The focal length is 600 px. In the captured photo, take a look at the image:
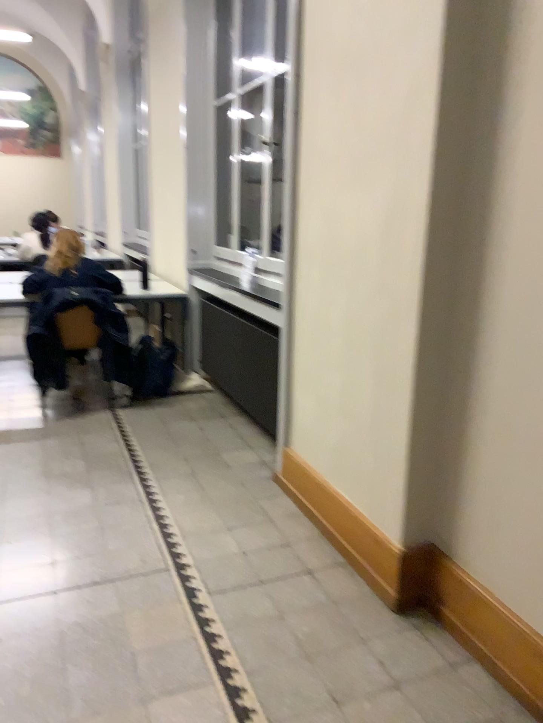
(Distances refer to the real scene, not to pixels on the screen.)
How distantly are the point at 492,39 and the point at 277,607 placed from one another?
74.0 inches

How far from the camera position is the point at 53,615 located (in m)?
1.98

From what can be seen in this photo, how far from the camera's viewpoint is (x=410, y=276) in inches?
75.3

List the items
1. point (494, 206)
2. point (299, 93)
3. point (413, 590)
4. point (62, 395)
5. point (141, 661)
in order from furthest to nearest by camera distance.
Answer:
point (62, 395) > point (299, 93) > point (413, 590) > point (141, 661) > point (494, 206)

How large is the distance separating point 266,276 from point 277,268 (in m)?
0.12

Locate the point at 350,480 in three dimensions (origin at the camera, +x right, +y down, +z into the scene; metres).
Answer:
(0.31, 0.49, 2.33)

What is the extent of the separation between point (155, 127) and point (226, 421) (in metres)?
2.51

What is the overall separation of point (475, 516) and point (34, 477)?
2149 mm

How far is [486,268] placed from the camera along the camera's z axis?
1.73 m

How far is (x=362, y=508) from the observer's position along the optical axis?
226 cm

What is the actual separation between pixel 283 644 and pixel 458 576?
0.60 m

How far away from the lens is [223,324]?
3756 millimetres

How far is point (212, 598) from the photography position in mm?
2086

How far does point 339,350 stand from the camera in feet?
7.66

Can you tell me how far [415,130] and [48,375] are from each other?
290 centimetres

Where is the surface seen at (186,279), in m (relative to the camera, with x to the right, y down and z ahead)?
(-0.63, -0.55, 4.48)

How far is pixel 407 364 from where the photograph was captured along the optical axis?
1975 mm

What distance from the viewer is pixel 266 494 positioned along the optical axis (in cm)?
287

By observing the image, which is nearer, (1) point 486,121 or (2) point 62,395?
(1) point 486,121

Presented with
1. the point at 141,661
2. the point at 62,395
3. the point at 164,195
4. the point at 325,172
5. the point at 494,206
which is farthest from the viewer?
the point at 164,195

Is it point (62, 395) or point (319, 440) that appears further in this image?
point (62, 395)

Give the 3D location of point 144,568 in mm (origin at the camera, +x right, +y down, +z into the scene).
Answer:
(-474, 806, 2256)

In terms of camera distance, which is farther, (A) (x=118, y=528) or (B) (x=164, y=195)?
(B) (x=164, y=195)
